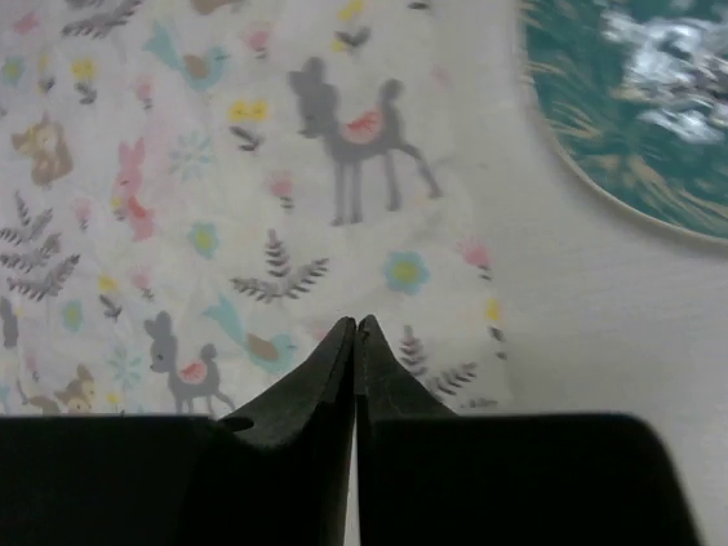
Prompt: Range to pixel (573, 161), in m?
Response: It's 0.250 metres away.

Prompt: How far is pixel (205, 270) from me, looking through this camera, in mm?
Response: About 352 millimetres.

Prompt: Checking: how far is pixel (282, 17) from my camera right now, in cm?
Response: The depth is 30.8 centimetres.

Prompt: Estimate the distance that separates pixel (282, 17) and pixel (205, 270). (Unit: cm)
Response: The distance is about 17.1 centimetres.

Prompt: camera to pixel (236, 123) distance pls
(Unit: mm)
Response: 329 millimetres from the camera.

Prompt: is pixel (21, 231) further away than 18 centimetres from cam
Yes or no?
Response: Yes.

